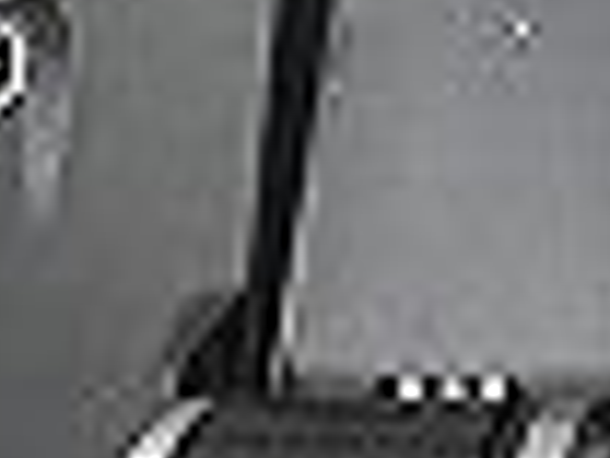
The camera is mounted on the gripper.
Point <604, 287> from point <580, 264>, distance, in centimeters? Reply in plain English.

The distance from point <604, 287> to point <580, 264> is 1.7 cm.

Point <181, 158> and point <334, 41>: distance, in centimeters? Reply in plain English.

distance from point <181, 158> to point <334, 41> is roughly 10.1 cm

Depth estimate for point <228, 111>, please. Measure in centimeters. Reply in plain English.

The range from the camera to point <228, 111> is 54.4 cm.

